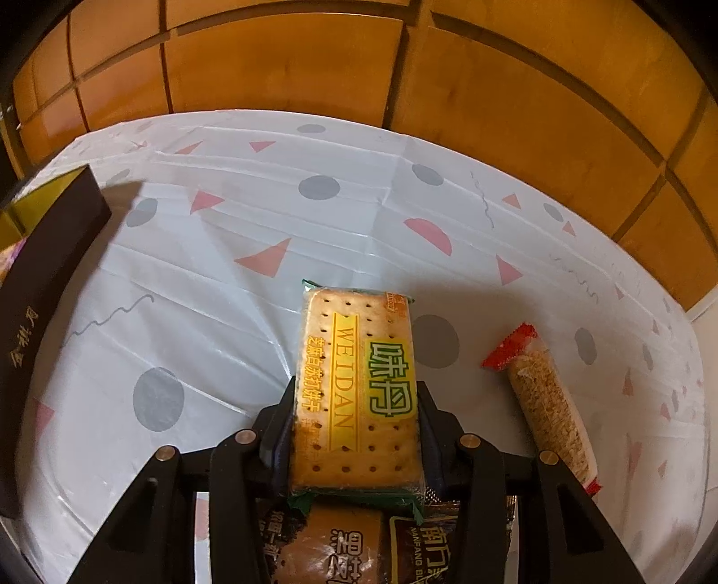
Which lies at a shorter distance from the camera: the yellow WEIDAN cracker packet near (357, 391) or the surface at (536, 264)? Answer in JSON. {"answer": "yellow WEIDAN cracker packet near (357, 391)"}
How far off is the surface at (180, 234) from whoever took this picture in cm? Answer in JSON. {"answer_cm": 14.9}
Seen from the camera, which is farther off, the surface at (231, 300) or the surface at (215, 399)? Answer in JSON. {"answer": "surface at (231, 300)"}
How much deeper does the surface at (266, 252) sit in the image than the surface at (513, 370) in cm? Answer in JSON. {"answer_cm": 2.3}
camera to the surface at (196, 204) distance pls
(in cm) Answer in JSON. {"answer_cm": 16.4}
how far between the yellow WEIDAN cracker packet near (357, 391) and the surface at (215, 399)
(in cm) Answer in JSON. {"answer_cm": 6.5}
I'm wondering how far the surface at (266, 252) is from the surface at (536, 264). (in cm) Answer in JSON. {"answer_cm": 20.5}
